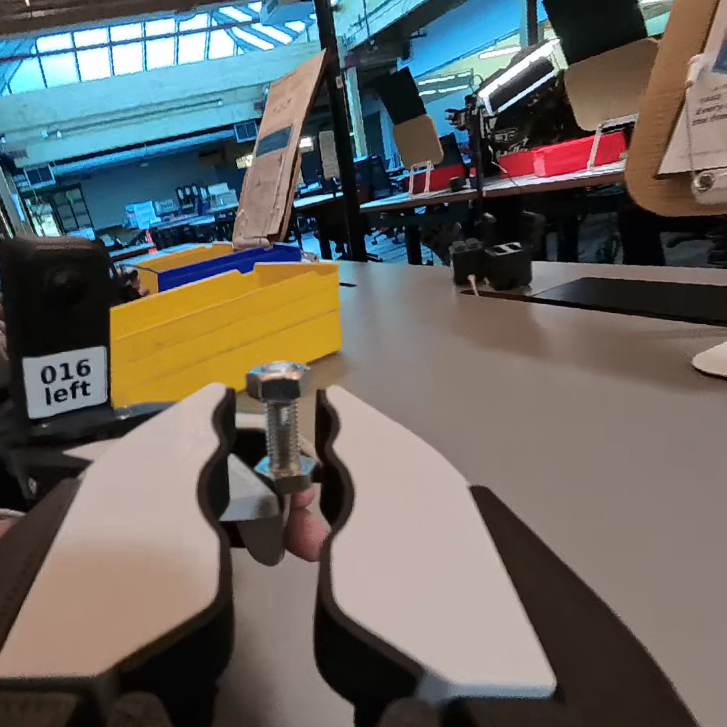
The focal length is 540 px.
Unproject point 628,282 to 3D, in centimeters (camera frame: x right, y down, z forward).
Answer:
(31.1, -9.0, 72.7)

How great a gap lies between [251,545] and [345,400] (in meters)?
0.12

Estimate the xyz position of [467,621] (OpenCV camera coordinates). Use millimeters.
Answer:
(13, 35, 71)

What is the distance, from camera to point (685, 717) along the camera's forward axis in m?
0.06

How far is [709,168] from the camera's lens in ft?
1.36

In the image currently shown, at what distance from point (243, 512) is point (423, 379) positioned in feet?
1.33

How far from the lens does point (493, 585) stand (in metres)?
0.08

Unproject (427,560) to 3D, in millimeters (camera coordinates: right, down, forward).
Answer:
(9, 30, 80)

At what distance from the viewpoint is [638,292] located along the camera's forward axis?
685 mm

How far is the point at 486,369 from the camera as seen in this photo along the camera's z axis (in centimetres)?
53.8

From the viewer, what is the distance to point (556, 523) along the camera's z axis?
0.31 metres

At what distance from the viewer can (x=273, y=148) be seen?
1453 millimetres

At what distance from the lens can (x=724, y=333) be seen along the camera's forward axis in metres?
0.53

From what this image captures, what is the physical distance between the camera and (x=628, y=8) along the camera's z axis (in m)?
1.88
